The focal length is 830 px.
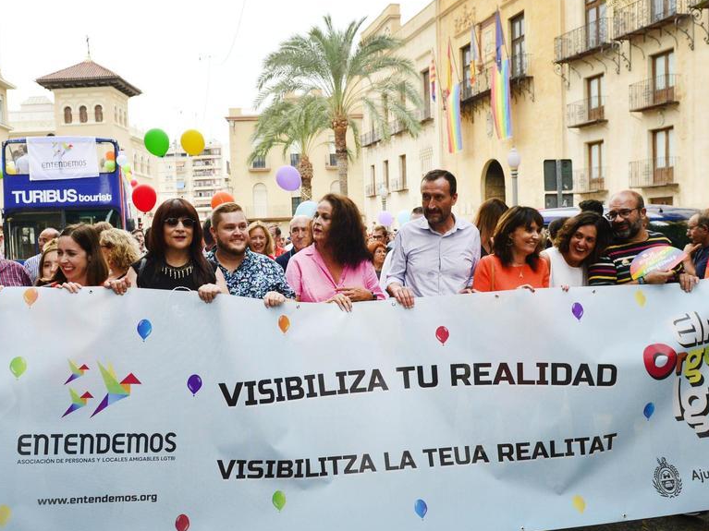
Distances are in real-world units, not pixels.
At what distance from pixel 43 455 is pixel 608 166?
26399 mm

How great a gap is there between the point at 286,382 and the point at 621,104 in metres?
25.5

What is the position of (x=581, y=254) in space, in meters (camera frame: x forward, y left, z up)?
(5.11, -1.38, 0.07)

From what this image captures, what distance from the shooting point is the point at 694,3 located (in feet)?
77.9

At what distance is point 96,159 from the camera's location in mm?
16001

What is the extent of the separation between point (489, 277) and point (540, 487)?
4.21ft

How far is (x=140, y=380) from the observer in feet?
12.9

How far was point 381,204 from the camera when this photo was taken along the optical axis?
48.6 meters

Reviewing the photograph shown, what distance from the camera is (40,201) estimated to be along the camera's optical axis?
623 inches

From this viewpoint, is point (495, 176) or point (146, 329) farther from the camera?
point (495, 176)

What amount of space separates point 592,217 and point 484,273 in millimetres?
725

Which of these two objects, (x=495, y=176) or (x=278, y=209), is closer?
(x=495, y=176)

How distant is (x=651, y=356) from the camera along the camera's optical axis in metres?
4.56

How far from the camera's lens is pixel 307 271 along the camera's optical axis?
487 cm

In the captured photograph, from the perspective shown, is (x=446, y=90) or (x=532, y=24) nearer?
(x=532, y=24)

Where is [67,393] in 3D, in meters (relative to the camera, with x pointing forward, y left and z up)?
(3.83, 1.34, -0.60)

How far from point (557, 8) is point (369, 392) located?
2840 cm

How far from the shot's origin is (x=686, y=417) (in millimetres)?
4587

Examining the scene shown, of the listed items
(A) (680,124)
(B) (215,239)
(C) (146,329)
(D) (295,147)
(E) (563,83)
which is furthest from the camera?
(D) (295,147)

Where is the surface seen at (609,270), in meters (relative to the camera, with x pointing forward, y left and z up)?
(5.13, -1.55, -0.03)

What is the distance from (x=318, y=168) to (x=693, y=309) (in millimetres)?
63751

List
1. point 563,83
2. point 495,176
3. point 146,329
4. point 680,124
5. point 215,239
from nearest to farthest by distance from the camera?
point 146,329 → point 215,239 → point 680,124 → point 563,83 → point 495,176

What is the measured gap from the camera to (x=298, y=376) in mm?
4111
